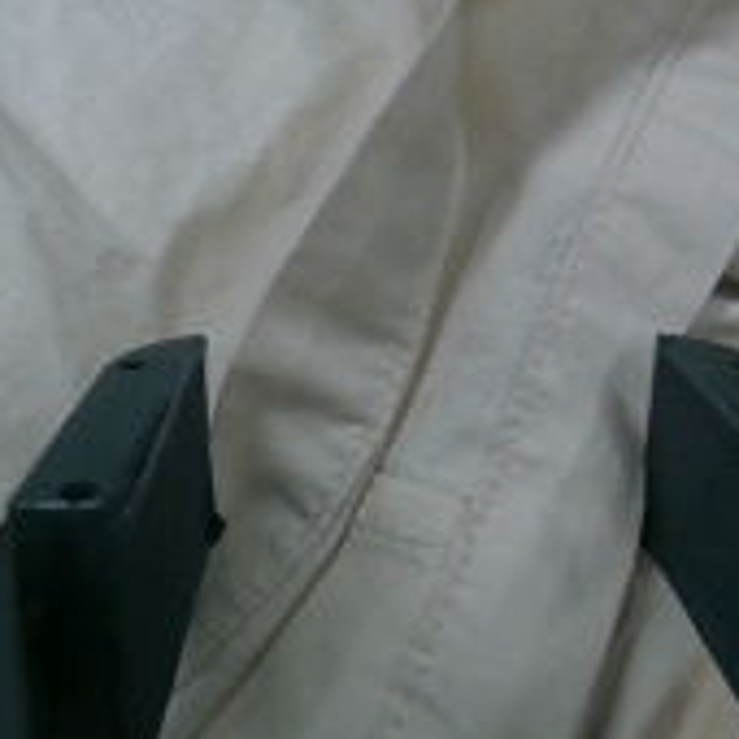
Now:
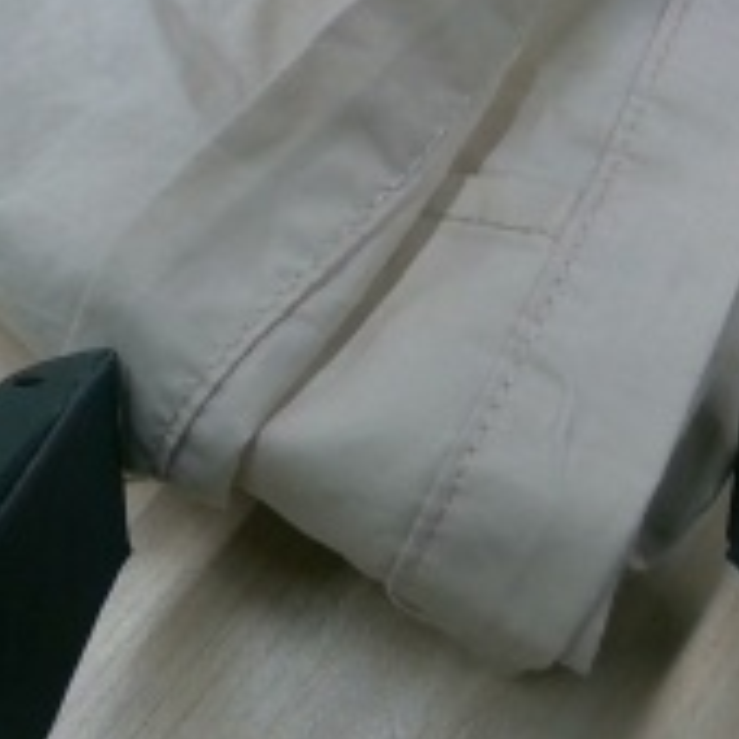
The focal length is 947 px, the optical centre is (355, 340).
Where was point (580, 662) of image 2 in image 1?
out of view
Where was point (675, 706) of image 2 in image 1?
out of view
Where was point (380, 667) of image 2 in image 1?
out of view
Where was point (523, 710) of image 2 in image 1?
out of view
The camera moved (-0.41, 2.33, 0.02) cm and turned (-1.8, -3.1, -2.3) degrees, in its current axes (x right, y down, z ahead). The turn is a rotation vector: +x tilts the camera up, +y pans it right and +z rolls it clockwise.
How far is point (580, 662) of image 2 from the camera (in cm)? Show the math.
Match in image 1: out of view, so can't triangulate
Depth ≈ 8.8 cm
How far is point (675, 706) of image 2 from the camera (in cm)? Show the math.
Match in image 1: out of view, so can't triangulate
Depth ≈ 10.8 cm
